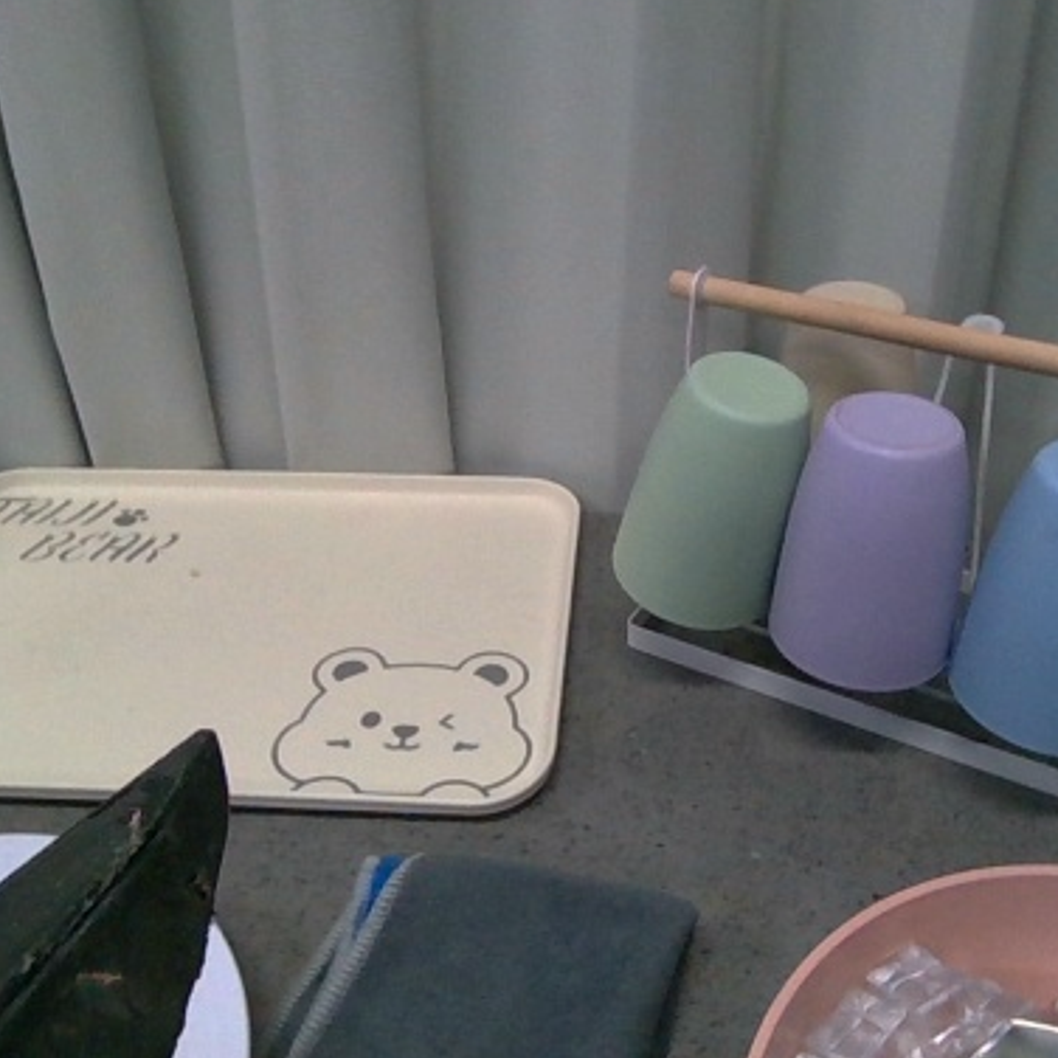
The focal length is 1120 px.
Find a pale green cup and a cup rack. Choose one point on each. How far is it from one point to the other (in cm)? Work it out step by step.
Pale green cup: at (699, 538), depth ≈ 48.2 cm
Cup rack: at (924, 718), depth ≈ 49.9 cm
Gap across the image ≈ 13.1 cm
Depth gap = 49.9 − 48.2 = 1.7 cm
Distance = √(gap across the image² + depth gap²) = √(13.1² + 1.7²) = 13.2 cm
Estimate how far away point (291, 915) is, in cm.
43.0
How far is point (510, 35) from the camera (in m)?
0.56
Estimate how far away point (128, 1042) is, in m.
0.08
